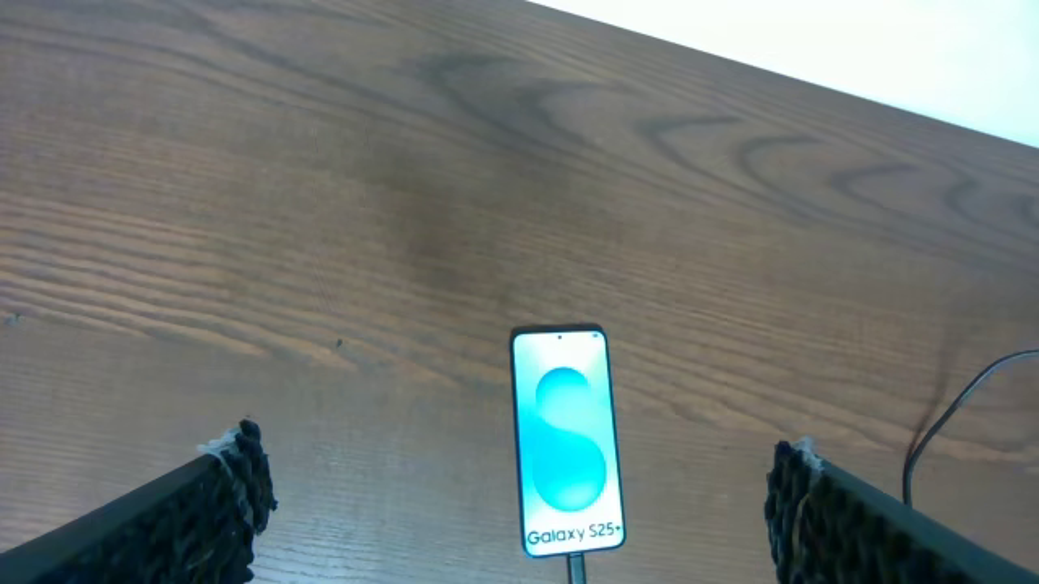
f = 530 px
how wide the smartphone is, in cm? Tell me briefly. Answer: The smartphone: about 7.5cm.
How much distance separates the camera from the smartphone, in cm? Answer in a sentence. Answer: It's 38.2cm away.
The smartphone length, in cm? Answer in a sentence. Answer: I'd guess 16.0cm.
